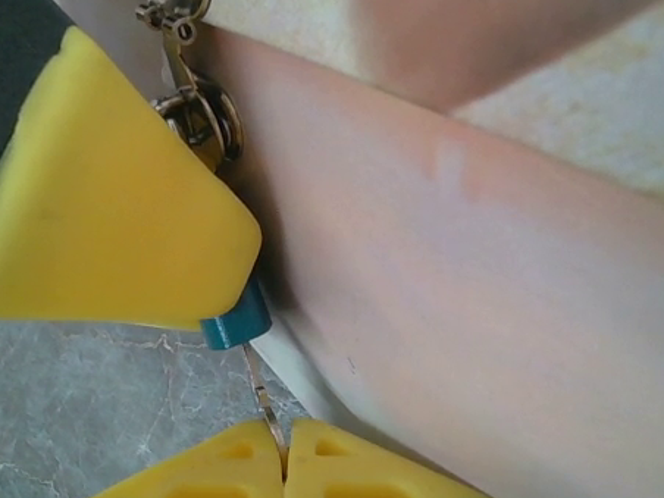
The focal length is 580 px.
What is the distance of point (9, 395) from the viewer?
1.089 ft

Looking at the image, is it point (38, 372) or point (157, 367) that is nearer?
point (157, 367)

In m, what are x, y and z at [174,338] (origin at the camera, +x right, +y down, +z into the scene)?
(-0.080, 0.045, 0.285)

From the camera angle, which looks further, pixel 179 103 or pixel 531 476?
pixel 179 103

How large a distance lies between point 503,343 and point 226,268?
0.132 ft

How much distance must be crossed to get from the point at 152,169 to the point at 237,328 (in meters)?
0.03

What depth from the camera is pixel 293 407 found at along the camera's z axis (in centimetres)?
23.2

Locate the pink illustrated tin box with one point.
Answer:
(517, 254)

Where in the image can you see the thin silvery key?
[271, 407]

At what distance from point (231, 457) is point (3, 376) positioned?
33.1 centimetres

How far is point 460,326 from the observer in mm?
62

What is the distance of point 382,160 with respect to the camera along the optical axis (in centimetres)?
6.2

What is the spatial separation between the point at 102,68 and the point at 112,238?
0.02 m

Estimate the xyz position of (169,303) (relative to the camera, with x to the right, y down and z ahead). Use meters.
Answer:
(-0.022, 0.007, 0.075)

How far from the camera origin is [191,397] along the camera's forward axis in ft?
0.86

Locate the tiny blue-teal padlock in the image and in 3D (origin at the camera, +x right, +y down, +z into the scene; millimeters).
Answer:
(238, 322), at (-15, 11, 89)

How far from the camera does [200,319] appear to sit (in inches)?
3.28

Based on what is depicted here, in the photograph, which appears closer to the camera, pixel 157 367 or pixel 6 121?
pixel 6 121

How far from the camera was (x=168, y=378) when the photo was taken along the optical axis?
10.79 inches

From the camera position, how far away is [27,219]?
59mm
